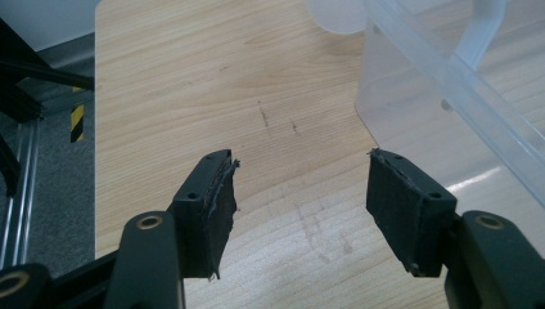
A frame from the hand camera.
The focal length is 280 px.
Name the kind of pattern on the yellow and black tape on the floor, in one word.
striped
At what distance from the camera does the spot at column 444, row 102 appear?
Roughly 125 millimeters.
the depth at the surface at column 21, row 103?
Roughly 1053 millimeters.
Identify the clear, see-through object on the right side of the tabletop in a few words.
a clear plastic container
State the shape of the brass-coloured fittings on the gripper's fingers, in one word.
round
